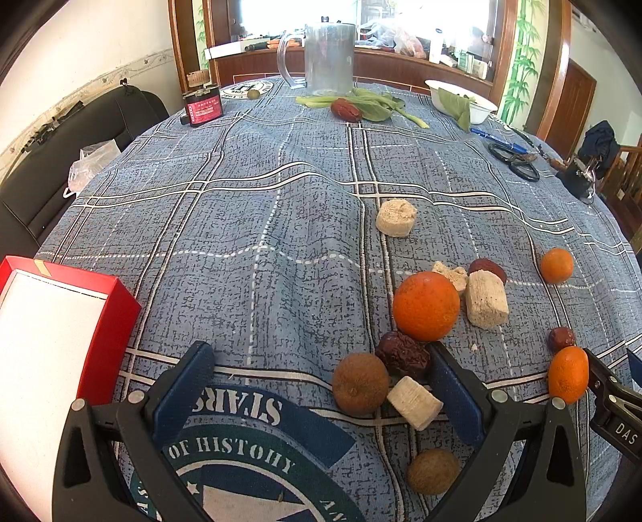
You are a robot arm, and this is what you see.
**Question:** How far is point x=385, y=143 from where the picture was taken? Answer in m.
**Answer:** It's 0.23 meters away.

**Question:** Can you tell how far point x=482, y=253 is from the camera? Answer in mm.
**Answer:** It's about 149 millimeters away.

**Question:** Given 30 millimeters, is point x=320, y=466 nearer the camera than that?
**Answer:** no

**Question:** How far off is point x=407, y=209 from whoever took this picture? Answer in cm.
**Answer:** Estimated at 15 centimeters.

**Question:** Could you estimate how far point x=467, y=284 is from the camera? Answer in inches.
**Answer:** It's 5 inches away.

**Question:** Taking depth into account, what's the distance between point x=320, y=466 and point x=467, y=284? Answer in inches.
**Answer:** I get 5 inches.

